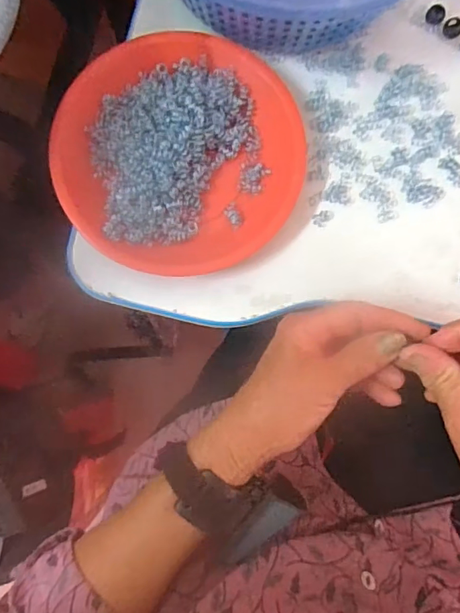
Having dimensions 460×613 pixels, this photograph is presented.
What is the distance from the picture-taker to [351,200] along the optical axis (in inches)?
15.74

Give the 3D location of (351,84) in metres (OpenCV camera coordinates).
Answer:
(0.104, -0.191, 0.411)

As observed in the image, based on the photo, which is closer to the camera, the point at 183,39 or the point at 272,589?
the point at 272,589

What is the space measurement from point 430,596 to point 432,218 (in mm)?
294

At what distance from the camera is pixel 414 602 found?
1.157ft

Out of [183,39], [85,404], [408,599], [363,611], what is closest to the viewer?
[363,611]

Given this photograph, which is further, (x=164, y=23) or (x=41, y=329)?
(x=41, y=329)

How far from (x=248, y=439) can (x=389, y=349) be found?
0.353ft

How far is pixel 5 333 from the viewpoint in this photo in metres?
1.02

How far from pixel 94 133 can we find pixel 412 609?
439mm

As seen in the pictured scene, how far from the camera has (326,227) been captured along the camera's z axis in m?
0.40

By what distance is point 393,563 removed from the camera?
366mm

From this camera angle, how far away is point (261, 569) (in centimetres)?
34.2

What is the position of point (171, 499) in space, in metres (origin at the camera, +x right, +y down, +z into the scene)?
(-0.038, 0.126, 0.313)

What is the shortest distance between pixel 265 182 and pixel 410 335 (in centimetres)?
17.1

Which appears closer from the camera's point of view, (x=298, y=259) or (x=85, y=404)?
(x=298, y=259)

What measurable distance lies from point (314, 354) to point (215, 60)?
0.26 m

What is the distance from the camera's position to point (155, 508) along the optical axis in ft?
1.03

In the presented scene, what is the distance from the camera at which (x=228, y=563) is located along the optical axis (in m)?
0.34

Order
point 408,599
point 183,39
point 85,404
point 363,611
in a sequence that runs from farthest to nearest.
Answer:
point 85,404
point 183,39
point 408,599
point 363,611

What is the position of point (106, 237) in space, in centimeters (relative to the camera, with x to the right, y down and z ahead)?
(-9.5, -5.4, 37.0)

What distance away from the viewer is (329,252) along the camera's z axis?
0.40m

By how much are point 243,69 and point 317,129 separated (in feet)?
0.26
